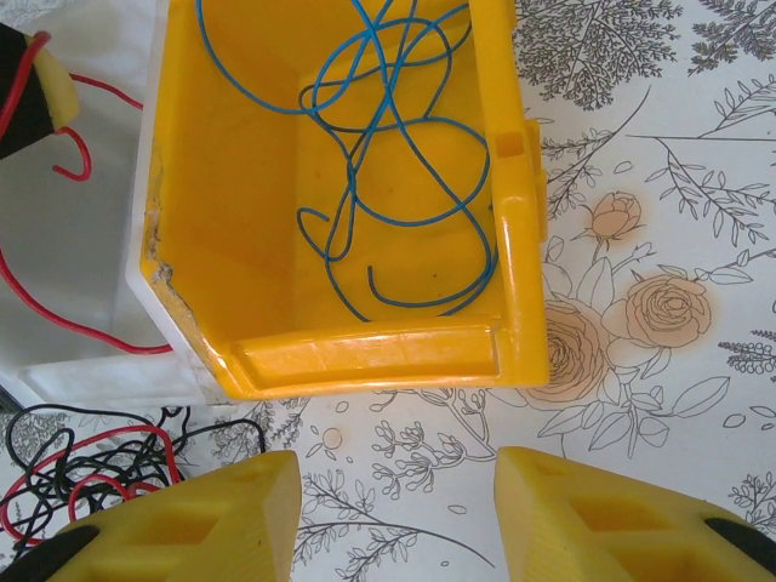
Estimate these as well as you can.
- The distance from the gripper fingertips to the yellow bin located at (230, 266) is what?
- 115 mm
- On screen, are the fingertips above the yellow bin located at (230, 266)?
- no
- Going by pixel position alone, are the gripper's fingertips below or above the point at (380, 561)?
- above
